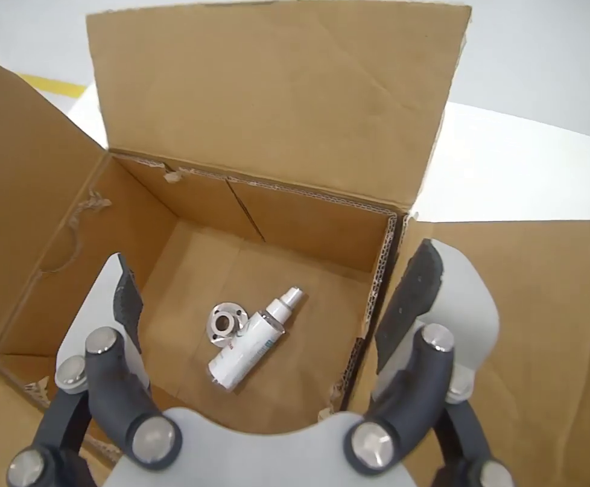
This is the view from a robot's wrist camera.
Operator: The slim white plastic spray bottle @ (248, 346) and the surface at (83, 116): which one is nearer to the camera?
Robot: slim white plastic spray bottle @ (248, 346)
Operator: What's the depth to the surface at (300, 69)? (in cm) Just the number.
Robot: 20.2
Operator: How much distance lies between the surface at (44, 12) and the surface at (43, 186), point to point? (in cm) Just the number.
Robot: 322.8
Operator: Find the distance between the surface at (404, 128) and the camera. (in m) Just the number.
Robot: 0.196
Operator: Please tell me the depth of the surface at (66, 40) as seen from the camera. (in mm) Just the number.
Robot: 1838
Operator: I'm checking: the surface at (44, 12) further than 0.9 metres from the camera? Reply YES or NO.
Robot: YES.
